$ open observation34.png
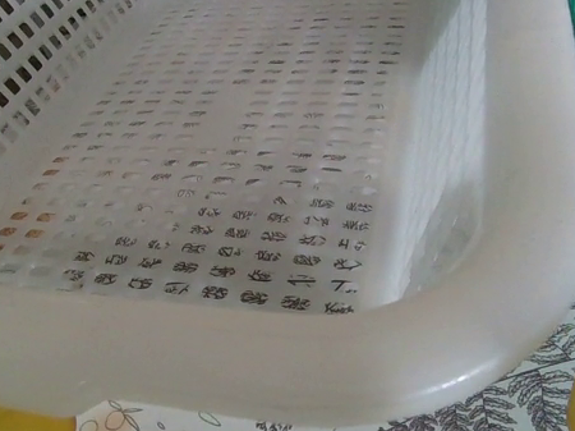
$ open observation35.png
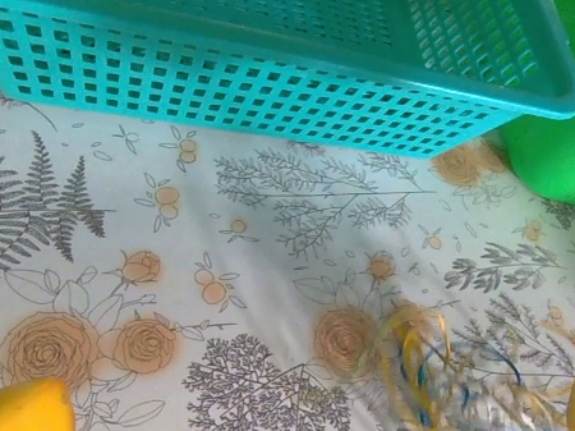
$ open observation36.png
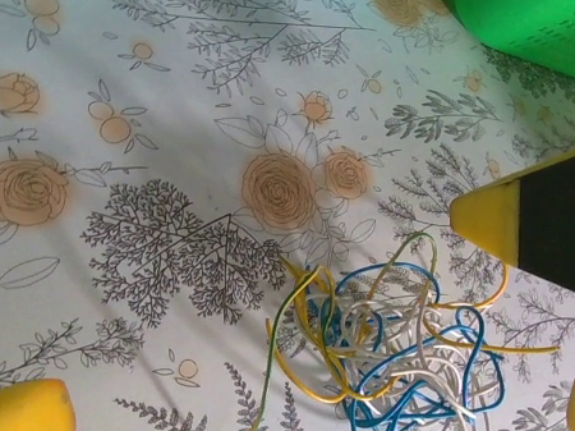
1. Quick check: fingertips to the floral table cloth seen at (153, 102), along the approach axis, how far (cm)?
15.0 cm
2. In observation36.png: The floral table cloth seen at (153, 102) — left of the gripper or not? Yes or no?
Yes
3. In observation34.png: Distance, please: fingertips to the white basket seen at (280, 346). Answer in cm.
3.7 cm
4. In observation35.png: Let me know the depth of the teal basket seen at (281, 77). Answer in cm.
24.4 cm
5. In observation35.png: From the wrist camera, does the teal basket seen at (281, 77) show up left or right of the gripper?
Left
